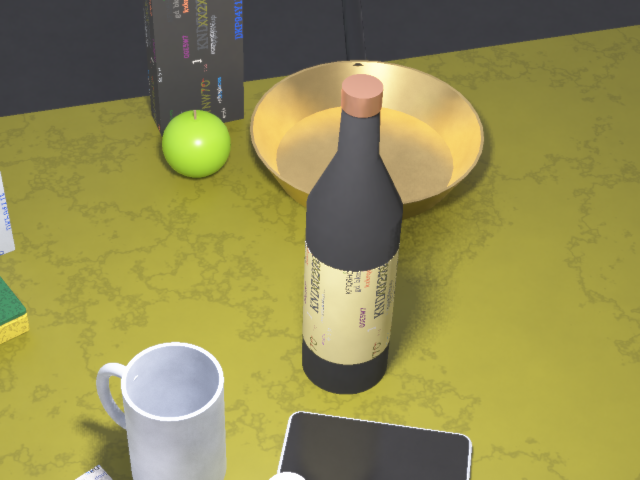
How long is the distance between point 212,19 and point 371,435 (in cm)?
46.6

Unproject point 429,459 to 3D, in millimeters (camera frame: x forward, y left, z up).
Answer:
(1012, -90, -180)

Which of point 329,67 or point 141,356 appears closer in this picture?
point 141,356

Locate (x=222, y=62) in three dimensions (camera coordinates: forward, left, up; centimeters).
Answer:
(128.4, 10.1, 18.4)

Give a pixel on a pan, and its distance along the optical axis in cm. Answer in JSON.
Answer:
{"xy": [411, 125], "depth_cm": 134.0}

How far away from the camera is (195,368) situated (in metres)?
0.974

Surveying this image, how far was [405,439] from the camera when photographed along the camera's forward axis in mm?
1026

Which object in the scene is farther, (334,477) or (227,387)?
(227,387)

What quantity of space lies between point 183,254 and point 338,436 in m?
0.266

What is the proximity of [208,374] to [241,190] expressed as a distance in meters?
0.331

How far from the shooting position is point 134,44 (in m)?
2.783

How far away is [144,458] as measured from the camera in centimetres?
94.9

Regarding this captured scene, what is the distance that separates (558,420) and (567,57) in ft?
1.791

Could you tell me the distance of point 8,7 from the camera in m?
2.877

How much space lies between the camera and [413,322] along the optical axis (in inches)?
44.63

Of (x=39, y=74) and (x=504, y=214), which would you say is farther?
(x=39, y=74)

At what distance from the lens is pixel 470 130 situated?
1.288 m

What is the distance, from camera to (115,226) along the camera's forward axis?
3.987 feet
